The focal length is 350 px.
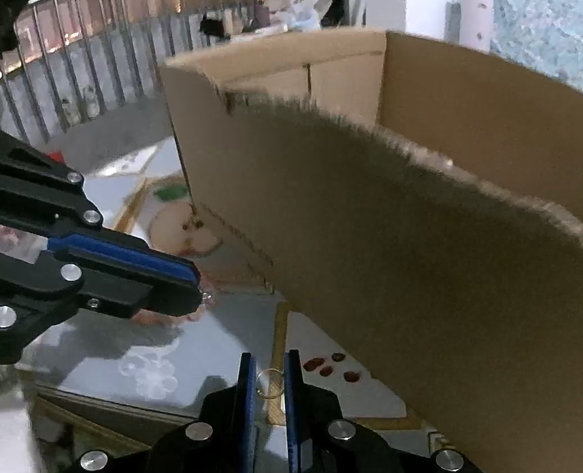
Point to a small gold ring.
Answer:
(272, 383)

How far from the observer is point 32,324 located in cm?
9.2

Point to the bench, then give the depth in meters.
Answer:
(210, 338), 0.160 meters

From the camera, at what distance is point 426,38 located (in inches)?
8.98

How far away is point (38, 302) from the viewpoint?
0.098m

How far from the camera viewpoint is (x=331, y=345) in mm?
153

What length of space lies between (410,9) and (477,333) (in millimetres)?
1975

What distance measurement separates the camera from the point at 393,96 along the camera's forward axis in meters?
0.278

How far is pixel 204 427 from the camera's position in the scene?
0.074 m

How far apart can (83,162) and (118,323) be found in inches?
66.27

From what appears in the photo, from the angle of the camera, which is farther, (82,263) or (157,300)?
(157,300)

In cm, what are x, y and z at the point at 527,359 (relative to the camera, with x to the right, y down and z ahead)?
(5.9, 2.8, 6.6)

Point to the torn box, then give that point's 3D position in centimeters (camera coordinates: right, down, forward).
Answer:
(462, 305), at (4.4, 1.6, 8.0)

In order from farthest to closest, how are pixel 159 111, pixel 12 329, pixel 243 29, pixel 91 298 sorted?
pixel 159 111, pixel 243 29, pixel 91 298, pixel 12 329

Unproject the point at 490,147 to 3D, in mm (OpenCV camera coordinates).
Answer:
(152, -73, 228)

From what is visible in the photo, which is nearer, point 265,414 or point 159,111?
point 265,414

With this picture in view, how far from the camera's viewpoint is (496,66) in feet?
0.641

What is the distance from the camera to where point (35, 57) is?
1.518 meters

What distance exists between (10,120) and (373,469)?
8.322 feet

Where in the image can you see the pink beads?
(206, 296)

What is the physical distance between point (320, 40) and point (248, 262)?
0.173 metres
